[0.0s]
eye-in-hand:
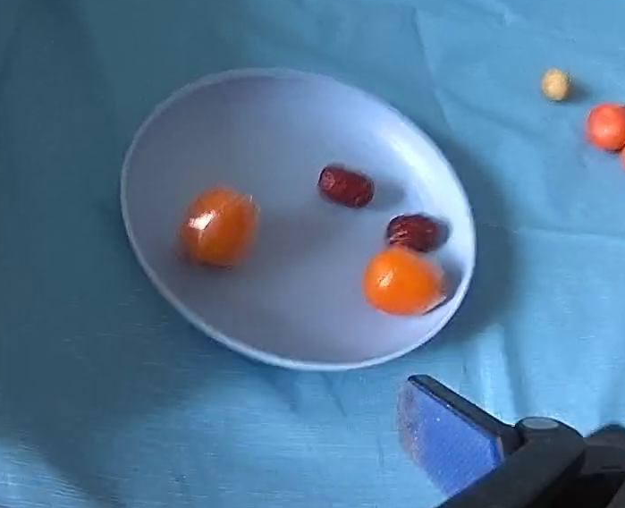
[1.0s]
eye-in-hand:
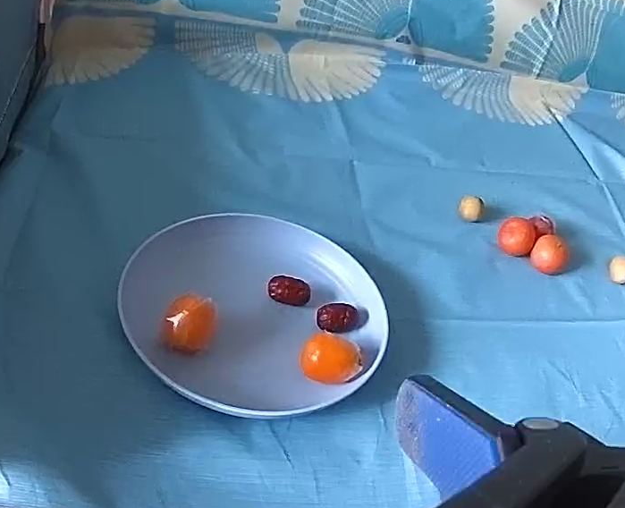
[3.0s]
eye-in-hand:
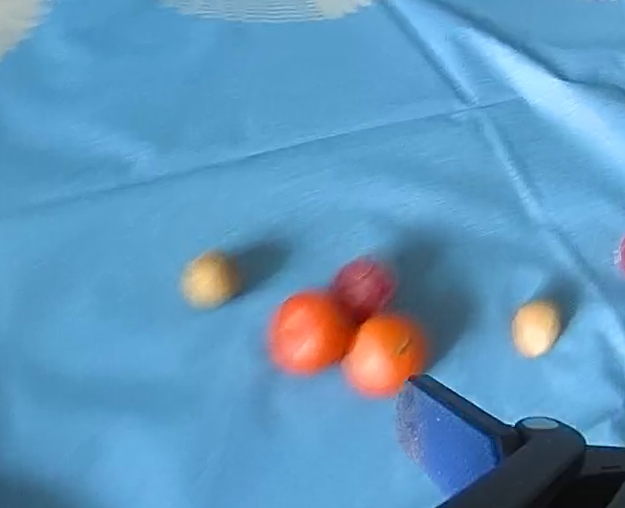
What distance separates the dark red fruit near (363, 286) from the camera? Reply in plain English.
Roughly 12.2 inches from the viewpoint.
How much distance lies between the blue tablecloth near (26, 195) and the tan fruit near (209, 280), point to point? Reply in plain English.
Approximately 4.6 inches.
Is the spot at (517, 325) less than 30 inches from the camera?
Yes
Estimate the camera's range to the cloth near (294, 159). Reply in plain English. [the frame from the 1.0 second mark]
The depth is 26.2 inches.
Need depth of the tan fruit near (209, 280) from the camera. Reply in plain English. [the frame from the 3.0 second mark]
It's 12.2 inches away.
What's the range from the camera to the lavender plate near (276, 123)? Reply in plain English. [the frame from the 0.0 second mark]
Close to 15.7 inches.
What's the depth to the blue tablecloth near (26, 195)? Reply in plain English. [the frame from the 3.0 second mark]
The camera is 13.2 inches from the blue tablecloth near (26, 195).
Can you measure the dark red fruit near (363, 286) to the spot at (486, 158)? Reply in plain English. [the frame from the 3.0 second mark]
Close to 5.8 inches.
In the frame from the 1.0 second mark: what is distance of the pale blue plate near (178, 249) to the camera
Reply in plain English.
About 20.0 inches from the camera.
